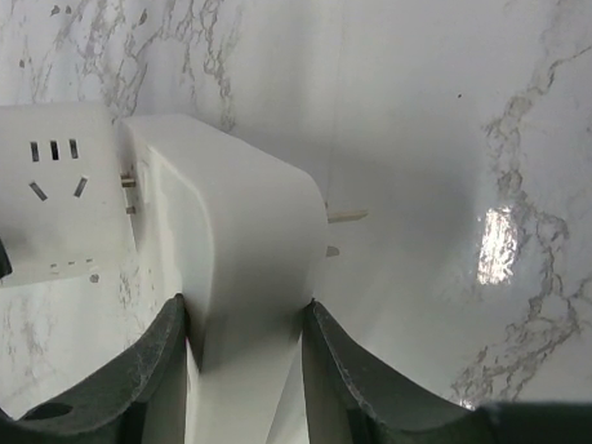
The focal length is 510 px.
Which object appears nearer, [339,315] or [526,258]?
[526,258]

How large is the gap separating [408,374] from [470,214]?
0.054m

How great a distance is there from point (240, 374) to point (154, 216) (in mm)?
59

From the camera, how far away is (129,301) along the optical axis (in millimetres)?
268

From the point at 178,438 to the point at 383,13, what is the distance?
14.3 cm

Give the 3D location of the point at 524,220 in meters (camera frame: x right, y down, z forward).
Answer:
(0.062, 0.000, 0.141)

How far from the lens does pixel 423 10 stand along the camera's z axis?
16.1 centimetres

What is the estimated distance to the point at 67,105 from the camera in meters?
0.177

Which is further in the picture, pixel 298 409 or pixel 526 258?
pixel 298 409

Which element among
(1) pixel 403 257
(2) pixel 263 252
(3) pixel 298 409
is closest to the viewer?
(2) pixel 263 252

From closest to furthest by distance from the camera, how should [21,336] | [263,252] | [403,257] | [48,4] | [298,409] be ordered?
[263,252] < [403,257] < [298,409] < [48,4] < [21,336]

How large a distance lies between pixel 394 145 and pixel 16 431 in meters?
0.146

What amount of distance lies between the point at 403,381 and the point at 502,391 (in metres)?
0.071

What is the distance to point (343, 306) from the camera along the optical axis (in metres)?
0.179

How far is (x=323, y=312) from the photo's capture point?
0.130 m

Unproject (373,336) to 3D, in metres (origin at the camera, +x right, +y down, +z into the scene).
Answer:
(0.026, 0.039, 0.171)

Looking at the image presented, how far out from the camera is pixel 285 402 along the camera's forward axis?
0.642ft

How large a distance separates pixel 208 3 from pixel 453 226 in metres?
0.151

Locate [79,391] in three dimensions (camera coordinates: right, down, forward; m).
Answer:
(-0.036, 0.028, 0.079)

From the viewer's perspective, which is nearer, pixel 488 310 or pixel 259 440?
pixel 488 310

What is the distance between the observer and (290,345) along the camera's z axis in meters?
0.141

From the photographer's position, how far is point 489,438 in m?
0.039

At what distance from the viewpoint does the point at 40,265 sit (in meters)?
0.164
